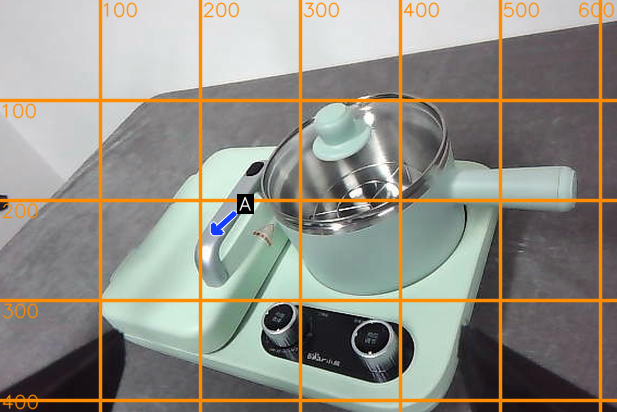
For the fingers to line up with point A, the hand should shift 71 millimeters to the left.
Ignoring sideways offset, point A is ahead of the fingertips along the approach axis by 311 millimeters.
